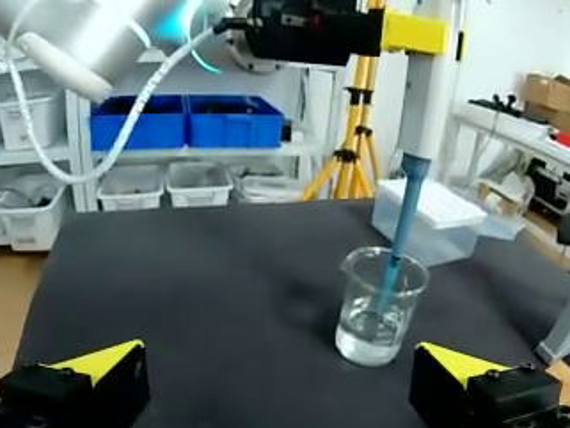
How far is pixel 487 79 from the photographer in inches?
102.34

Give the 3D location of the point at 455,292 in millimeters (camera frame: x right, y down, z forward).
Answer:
(197, 90, 395)

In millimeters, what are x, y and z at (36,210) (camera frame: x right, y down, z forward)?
(-1057, -17, 1343)

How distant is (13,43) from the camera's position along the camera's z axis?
0.856 feet

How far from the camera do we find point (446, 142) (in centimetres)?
256.6

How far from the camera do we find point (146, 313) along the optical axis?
1.054 feet

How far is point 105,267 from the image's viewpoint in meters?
0.38

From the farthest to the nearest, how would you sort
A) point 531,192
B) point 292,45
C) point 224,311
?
point 531,192
point 224,311
point 292,45

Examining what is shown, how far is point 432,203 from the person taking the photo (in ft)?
1.51

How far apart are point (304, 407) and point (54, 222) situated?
1.57 meters

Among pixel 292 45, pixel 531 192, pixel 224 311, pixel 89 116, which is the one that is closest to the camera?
pixel 292 45

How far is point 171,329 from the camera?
0.31 meters

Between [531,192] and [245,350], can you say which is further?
[531,192]

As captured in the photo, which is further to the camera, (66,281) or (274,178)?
(274,178)

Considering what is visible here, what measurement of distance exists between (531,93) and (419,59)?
3299 millimetres

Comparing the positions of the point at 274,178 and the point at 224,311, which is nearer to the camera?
the point at 224,311

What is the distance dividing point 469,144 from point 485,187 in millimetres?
783

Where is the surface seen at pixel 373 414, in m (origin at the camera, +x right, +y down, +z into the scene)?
(0.066, 0.149, 0.245)

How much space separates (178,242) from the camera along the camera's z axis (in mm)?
441

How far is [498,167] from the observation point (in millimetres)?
2882

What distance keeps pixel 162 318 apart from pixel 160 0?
0.30 m

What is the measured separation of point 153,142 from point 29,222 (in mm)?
667

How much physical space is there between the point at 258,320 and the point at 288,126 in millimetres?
1554
